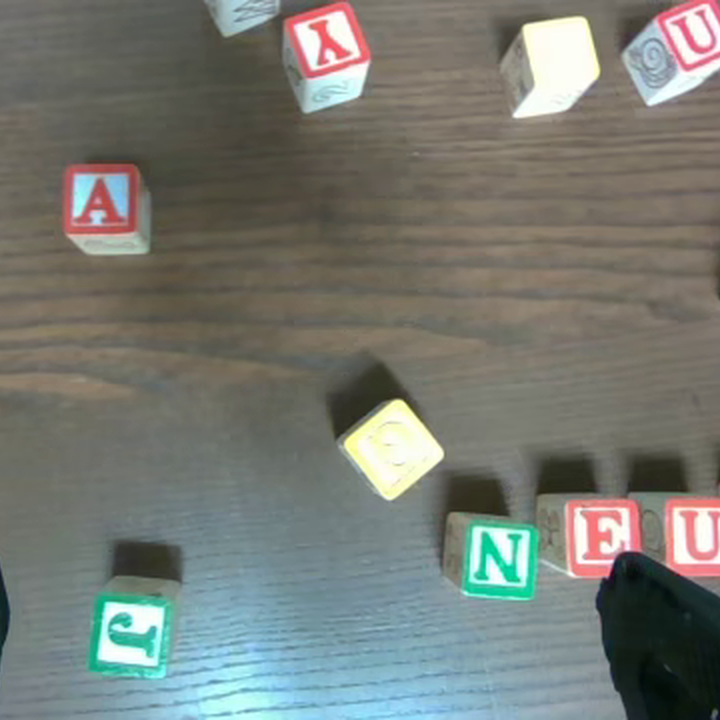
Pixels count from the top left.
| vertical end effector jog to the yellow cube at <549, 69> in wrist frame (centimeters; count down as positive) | -6.2 |
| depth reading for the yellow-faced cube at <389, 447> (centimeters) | 26.0 |
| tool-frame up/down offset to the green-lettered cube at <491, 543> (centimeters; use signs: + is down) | 10.7 |
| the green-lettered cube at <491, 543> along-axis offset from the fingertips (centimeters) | 13.0 |
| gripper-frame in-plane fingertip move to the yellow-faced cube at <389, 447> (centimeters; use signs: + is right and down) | (3.6, 7.3) |
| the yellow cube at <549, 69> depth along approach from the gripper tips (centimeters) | 23.8 |
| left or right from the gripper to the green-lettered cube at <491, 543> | right |
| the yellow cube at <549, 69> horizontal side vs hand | right |
